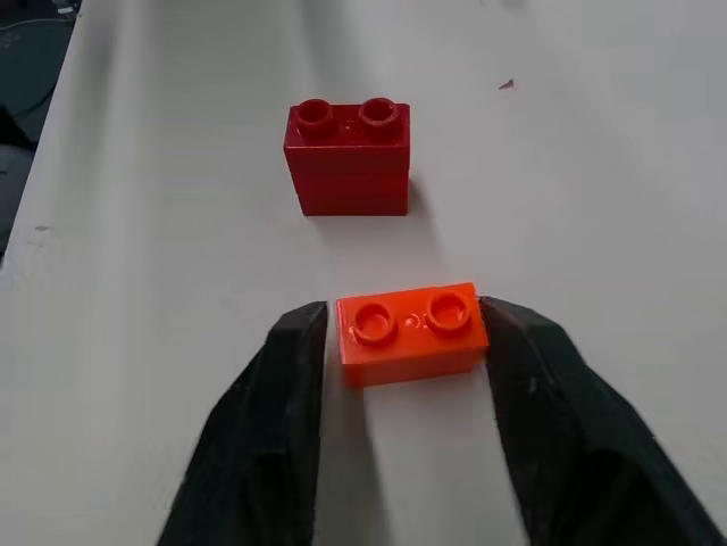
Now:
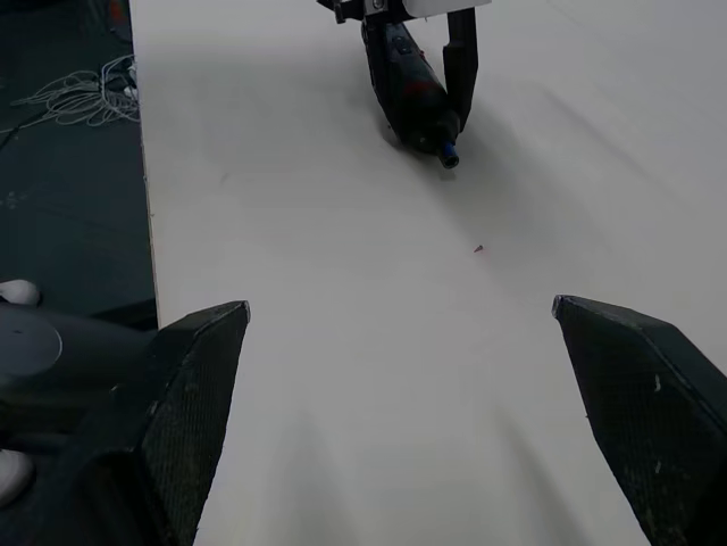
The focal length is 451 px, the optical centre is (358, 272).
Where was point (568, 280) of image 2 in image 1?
[649, 157]
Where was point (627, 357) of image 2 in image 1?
on the gripper
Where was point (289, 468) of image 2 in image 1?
[137, 353]
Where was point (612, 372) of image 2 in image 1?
on the gripper
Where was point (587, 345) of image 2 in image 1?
on the gripper
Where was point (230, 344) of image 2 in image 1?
on the gripper
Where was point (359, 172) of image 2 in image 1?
out of view
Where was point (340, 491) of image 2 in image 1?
[194, 399]
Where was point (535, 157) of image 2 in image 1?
out of view
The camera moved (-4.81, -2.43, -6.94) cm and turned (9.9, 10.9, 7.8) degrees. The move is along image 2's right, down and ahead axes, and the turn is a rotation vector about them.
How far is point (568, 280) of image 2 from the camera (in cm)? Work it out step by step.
Match in image 1: (649, 157)
Lens distortion: small
Corrected for the turn = (649, 157) rotated by (-9.9, -10.9, -7.8) degrees = (522, 216)
Disparity in y = 216 - 280 = -64 px
Pixels from centre = 216 - 272 = -56 px
Depth = (focal length * move down - pixels from centre * move ahead) / disparity = (451 * (-2.43) - (-56) * (-6.94)) / (-64) = (-1095.93 - 388.64) / (-64) = -1484.57 / (-64) = 23.2 cm
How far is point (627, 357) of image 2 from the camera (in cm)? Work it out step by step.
Match in image 1: it moves with the camera, so can't triangulate
Depth by eye ~ 7.6 cm
